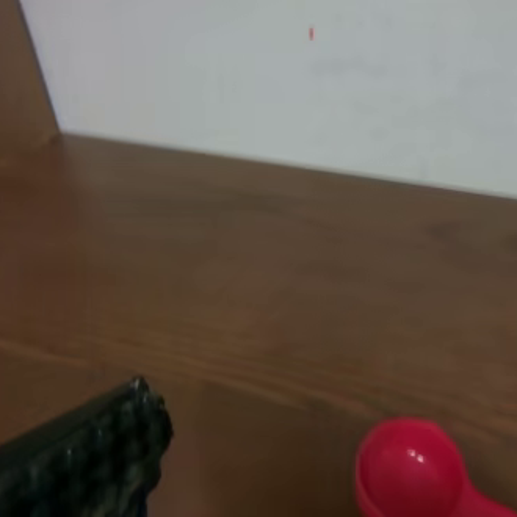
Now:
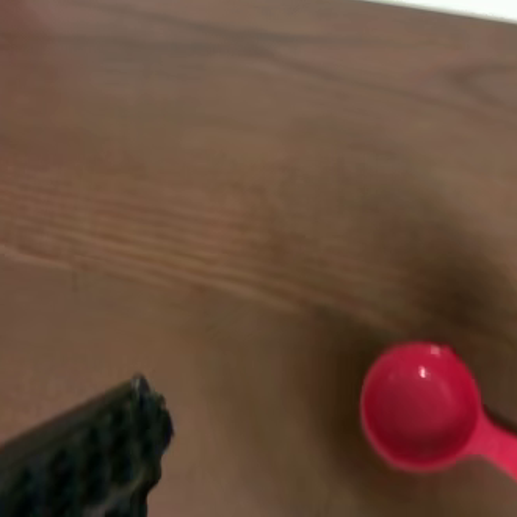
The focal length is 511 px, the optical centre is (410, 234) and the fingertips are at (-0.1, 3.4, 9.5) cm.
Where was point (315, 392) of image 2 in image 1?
[310, 472]
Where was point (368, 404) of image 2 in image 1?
[363, 471]
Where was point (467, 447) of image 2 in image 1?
[455, 511]
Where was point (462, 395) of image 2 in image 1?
[450, 466]
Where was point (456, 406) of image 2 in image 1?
[444, 476]
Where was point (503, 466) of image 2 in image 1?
out of view
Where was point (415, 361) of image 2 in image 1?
[407, 434]
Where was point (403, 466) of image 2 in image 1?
out of view
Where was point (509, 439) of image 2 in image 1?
[494, 506]
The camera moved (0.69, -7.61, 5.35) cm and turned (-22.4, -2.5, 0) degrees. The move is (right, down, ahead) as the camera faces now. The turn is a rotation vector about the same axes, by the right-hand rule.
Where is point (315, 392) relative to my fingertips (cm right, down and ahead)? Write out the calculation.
Match in image 1: (310, 472)
Lens distortion: small
Without the rotation = (310, 472) rotated by (22.4, 2.5, 0) degrees = (341, 256)
Shift in y = 256 - 392 = -136 px
Pixels from centre = 256 - 234 = 22 px
Depth = (focal length * move down - pixels from centre * move ahead) / shift = (511 * (-7.61) - 22 * 5.35) / (-136) = (-3888.71 - 117.7) / (-136) = -4006.41 / (-136) = 29.5 cm
Right of the camera = (x - centre x) * depth / focal length = (315 - 410) * 29.5 / 511 = -5.5 cm
Down from the camera = (y - centre y) * depth / focal length = (392 - 234) * 29.5 / 511 = 9.1 cm
Offset = (right, down, depth) - fingertips = (-5.5, 9.1, 29.5) - (-0.1, 3.4, 9.5) = (-5.4, 5.7, 20.0) cm
Between the fingers? no
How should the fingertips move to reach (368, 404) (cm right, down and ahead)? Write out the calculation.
Match in image 1: (363, 471)
Lens distortion: small
Without the rotation = (363, 471) rotated by (22.4, 2.5, 0) degrees = (389, 256)
Shift in y = 256 - 404 = -148 px
Pixels from centre = 256 - 234 = 22 px
Depth = (focal length * move down - pixels from centre * move ahead) / shift = (511 * (-7.61) - 22 * 5.35) / (-148) = (-3888.71 - 117.7) / (-148) = -4006.41 / (-148) = 27.1 cm
Right of the camera = (x - centre x) * depth / focal length = (368 - 410) * 27.1 / 511 = -2.2 cm
Down from the camera = (y - centre y) * depth / focal length = (404 - 234) * 27.1 / 511 = 9.0 cm
Offset = (right, down, depth) - fingertips = (-2.2, 9.0, 27.1) - (-0.1, 3.4, 9.5) = (-2.1, 5.6, 17.6) cm
Between the fingers? no
